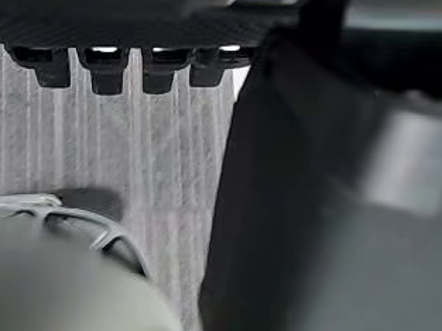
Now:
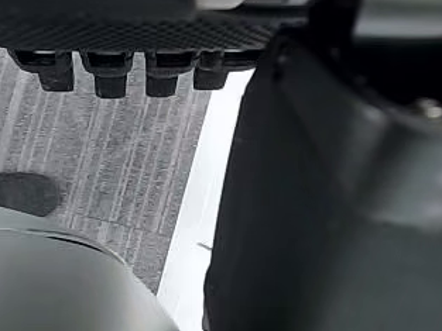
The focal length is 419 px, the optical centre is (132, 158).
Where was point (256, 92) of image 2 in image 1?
on the gripper
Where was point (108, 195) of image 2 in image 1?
[166, 183]
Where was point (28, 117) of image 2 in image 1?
[74, 134]
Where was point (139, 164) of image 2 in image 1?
[186, 149]
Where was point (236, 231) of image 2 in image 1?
on the gripper
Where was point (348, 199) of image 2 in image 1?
on the gripper
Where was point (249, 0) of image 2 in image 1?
on the gripper
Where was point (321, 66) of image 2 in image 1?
on the gripper
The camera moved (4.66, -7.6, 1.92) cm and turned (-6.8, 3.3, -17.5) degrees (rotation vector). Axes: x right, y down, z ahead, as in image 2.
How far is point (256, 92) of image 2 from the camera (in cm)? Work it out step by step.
Same point in image 1: it moves with the camera, so can't triangulate
Depth ≈ 6.0 cm
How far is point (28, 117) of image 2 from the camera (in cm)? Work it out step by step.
Same point in image 1: (74, 134)
Lens distortion: small
Corrected for the turn = (74, 134) rotated by (6.8, -3.3, 17.5) degrees = (66, 63)
Disparity in y = 63 − 117 = -54 px
Pixels from centre = 63 − 158 = -95 px
Depth = (focal length × move down − pixels from centre × move ahead) / disparity = (419 × (-7.6) − (-95) × 1.92) / (-54) = (-3184.4 − (-182.4)) / (-54) = -3002 / (-54) = 55.6 cm
